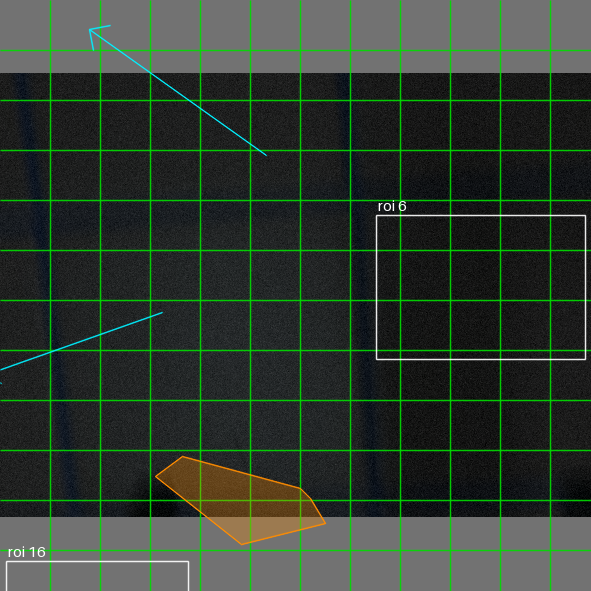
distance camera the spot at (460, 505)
0.510 m.
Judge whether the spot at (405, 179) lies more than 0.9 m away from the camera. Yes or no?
No
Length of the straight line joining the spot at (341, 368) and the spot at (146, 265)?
0.169 m or so.
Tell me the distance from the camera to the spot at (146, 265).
I'd say 0.496 m.
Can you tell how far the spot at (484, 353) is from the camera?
Maybe 0.489 m.
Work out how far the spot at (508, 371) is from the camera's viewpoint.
Its depth is about 0.490 m.
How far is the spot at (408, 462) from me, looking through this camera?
I'd estimate 0.508 m.
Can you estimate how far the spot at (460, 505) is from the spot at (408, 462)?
approx 0.054 m
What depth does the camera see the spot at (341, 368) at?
The depth is 0.499 m.
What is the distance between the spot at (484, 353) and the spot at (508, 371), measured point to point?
Looks like 0.023 m.
